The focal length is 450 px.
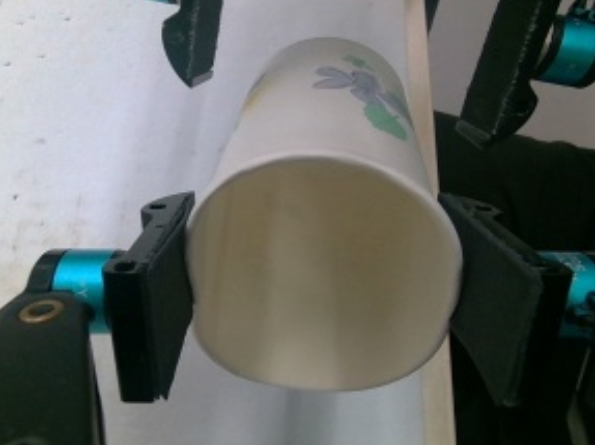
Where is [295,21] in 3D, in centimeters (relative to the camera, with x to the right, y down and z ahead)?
(-0.1, -11.5, 25.7)

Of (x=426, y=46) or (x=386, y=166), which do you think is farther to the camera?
(x=426, y=46)

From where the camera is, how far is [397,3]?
10.42 inches

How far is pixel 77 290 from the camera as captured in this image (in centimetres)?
7.4

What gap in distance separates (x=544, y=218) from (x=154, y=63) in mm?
284

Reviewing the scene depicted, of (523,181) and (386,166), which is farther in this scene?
(523,181)

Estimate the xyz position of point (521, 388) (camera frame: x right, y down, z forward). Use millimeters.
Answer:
(34, 25, 70)

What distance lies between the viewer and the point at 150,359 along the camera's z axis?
74 millimetres

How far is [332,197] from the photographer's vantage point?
75 millimetres

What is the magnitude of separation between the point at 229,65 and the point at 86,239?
0.12 meters

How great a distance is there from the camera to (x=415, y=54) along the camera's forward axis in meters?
0.25

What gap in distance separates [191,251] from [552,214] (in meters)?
0.32

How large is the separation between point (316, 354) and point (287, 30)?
0.21m

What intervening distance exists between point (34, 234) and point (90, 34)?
0.12 m

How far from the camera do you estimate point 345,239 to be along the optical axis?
0.256 ft

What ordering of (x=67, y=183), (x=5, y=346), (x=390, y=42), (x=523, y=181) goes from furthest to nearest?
1. (x=523, y=181)
2. (x=390, y=42)
3. (x=67, y=183)
4. (x=5, y=346)

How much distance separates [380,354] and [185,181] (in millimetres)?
160

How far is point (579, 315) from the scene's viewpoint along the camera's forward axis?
0.236 ft

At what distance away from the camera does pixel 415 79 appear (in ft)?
0.81

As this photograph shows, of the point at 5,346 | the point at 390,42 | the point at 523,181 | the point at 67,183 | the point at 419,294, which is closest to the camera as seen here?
the point at 5,346

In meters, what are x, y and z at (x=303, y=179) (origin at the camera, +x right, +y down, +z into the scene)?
(0.001, -0.007, 0.074)

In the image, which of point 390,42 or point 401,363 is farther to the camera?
point 390,42

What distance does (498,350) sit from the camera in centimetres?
7.2
